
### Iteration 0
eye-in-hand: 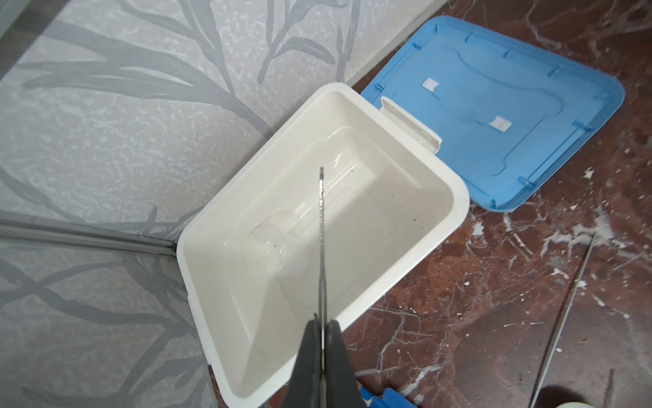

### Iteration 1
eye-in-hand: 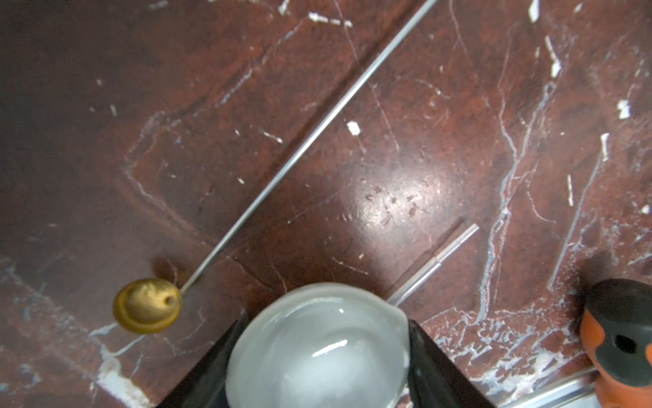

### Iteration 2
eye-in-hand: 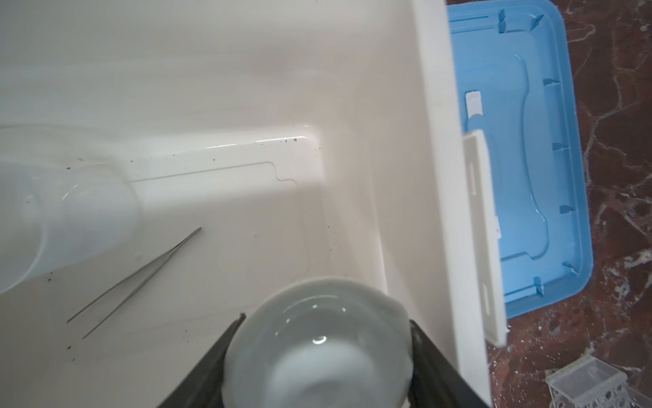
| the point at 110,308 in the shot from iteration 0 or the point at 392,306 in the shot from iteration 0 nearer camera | point at 392,306 in the shot from iteration 0 |
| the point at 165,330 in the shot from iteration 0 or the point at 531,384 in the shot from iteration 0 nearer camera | point at 531,384 in the shot from iteration 0 |
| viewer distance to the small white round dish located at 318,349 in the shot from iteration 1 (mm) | 76 |
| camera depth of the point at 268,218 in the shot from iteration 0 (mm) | 414 |
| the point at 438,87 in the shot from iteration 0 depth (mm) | 428 |
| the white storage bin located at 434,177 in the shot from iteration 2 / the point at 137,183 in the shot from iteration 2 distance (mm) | 265 |
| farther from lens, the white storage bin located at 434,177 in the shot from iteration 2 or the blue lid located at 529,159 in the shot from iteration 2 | blue lid |
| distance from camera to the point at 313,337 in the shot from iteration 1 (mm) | 76 |
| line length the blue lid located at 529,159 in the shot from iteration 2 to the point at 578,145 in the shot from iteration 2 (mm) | 60 |
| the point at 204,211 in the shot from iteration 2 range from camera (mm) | 233 |
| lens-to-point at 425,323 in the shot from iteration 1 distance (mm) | 114 |
